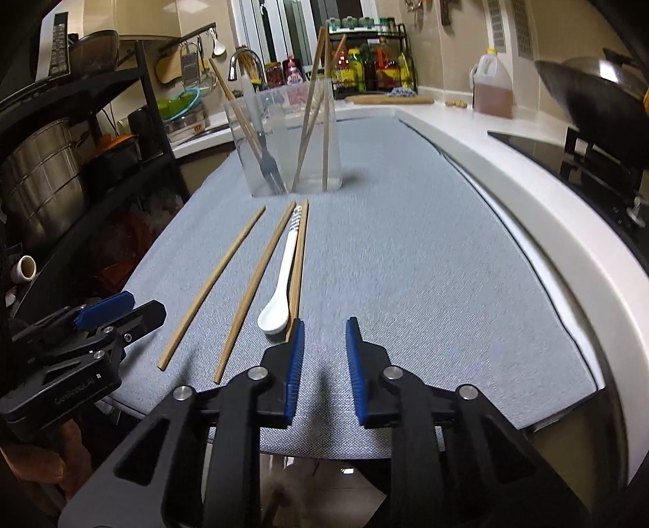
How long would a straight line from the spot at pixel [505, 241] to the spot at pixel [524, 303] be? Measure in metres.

0.082 metres

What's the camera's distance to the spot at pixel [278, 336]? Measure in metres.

0.175 metres

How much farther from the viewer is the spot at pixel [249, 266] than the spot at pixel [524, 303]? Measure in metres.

0.086 metres

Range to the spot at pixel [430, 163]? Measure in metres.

0.366 metres

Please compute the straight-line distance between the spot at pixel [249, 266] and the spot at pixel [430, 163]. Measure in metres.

0.331 metres

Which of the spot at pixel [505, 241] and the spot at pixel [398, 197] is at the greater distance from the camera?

the spot at pixel [398, 197]

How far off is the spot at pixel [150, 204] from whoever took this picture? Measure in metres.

0.798 metres

